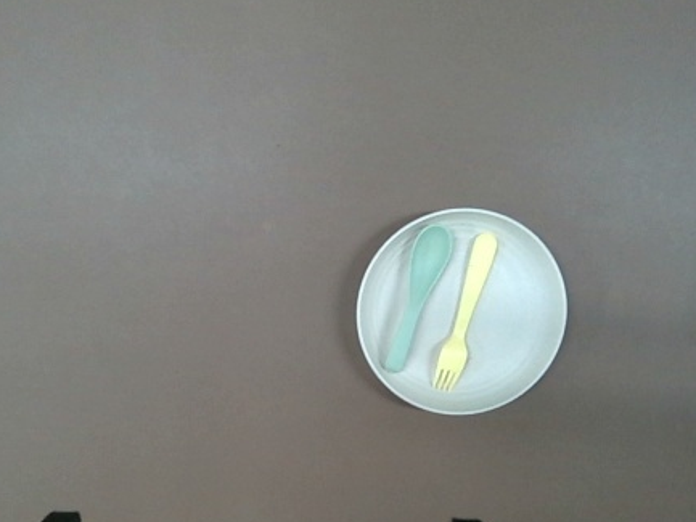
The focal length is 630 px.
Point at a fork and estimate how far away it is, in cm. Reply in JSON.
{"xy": [463, 312], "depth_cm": 61.2}
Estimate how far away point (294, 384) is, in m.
0.635
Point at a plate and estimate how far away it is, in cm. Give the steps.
Pixel: (523, 312)
Opposite edges: (356, 312), (566, 312)
Apparent size = 566 - 356 = 210 px
Actual size: about 20.6 cm
Depth = focal length * actual size / apparent size = 630 * 20.6 / 210 = 61.8 cm
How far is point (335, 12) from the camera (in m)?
0.584
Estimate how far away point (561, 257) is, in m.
0.609
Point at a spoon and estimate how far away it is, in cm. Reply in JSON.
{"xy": [415, 296], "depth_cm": 60.8}
